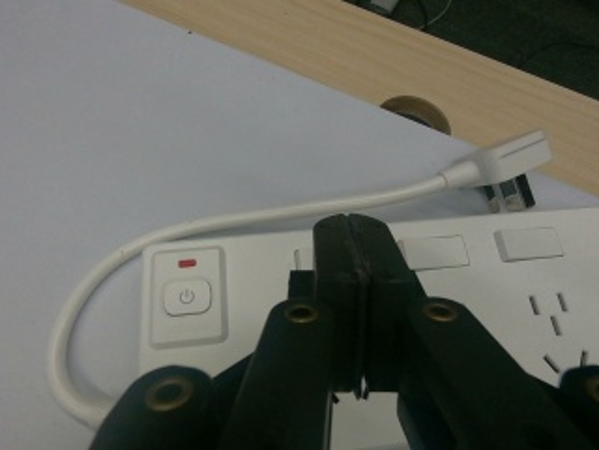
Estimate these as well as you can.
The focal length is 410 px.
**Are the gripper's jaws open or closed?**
Closed together

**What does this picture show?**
A black gripper is held over a white power strip with a white cable lying on a pale surface.

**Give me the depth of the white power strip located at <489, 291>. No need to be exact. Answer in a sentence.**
The white power strip located at <489, 291> is at a depth of 16 centimeters.

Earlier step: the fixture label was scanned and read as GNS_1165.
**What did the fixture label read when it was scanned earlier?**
The fixture label read GNS_1165.

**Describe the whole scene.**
A dark gripper reaches in from the bottom over a white power strip that has a power button, a red indicator and socket holes. Its white cable curves around behind it and ends in a white plug resting near a small dark and silver object. The strip sits on a pale surface, with a wood-toned edge, a brown roll and a dark floor further back.

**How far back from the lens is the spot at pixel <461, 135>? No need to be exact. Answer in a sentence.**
The camera's distance to the spot at pixel <461, 135> comes out to 25 centimeters.

